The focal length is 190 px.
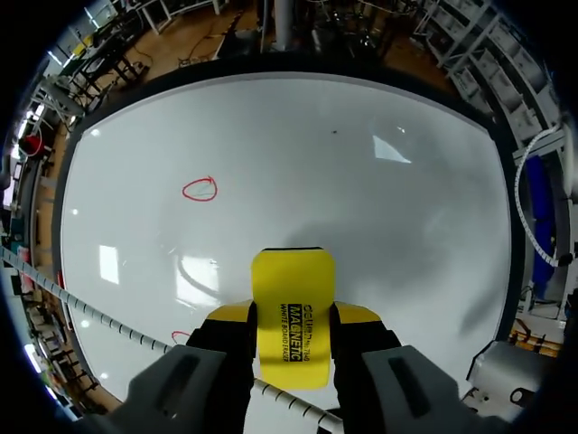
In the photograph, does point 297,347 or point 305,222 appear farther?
point 305,222

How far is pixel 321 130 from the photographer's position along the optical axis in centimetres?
17.8

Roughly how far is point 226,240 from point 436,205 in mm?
228

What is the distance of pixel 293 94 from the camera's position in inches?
7.17

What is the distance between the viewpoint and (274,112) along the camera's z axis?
0.179 metres

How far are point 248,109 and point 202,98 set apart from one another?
71 millimetres

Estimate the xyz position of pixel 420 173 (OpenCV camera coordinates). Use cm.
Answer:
(14.4, -5.5, 17.7)

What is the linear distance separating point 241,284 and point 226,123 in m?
0.165

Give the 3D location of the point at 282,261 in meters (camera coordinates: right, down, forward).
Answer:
(-0.006, 0.021, 0.099)

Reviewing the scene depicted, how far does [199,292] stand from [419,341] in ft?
0.830

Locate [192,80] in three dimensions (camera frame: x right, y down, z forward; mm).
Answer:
(-141, -196, 184)

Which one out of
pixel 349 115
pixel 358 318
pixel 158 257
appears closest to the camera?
pixel 358 318

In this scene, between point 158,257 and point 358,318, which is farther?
point 158,257

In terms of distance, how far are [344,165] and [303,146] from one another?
0.043 meters

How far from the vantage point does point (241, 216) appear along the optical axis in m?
0.167

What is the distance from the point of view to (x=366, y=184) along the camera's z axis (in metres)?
0.173

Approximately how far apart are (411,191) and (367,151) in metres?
0.064

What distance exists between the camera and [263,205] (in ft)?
0.554

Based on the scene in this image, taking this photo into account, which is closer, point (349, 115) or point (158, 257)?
point (158, 257)

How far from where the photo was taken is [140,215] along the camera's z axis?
16.4 cm

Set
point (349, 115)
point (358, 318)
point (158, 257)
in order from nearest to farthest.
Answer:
1. point (358, 318)
2. point (158, 257)
3. point (349, 115)

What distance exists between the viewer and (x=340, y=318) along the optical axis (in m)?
0.080

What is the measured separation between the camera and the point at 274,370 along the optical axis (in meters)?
0.092
